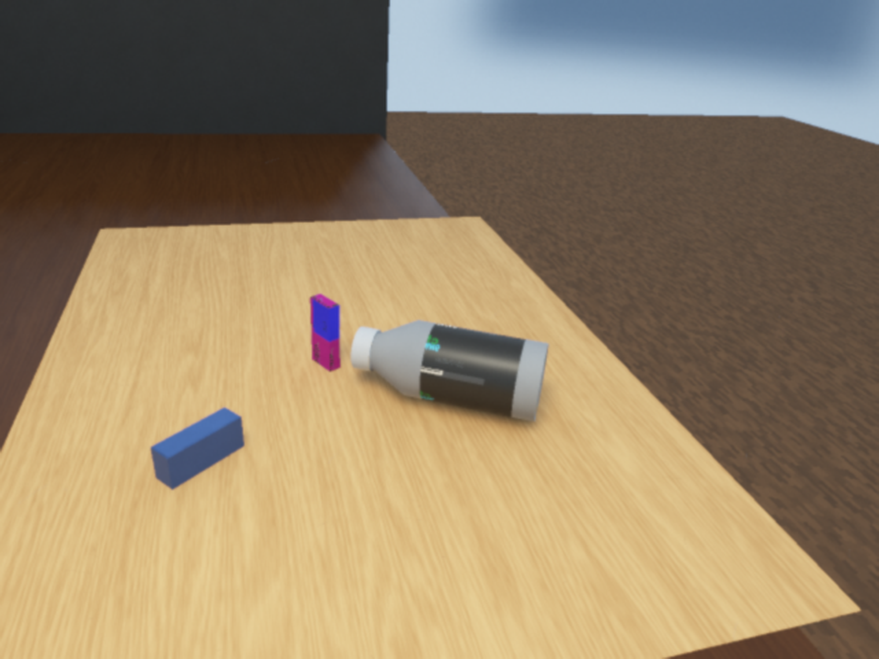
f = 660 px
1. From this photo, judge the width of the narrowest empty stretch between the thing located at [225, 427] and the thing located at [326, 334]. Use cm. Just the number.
9.6
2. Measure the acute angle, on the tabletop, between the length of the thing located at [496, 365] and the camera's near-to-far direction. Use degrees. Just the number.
77
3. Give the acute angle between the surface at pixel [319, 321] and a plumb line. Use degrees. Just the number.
0
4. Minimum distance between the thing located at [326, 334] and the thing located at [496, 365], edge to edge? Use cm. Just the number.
1.8
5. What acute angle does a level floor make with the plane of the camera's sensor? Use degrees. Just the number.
62
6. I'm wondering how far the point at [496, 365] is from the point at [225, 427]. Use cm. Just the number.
16.9
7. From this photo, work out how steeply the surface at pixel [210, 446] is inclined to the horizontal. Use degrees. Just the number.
90
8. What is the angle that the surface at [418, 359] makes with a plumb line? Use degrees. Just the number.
32
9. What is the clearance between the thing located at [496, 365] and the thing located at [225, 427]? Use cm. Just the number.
8.9
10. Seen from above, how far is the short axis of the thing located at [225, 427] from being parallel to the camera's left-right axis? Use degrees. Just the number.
34
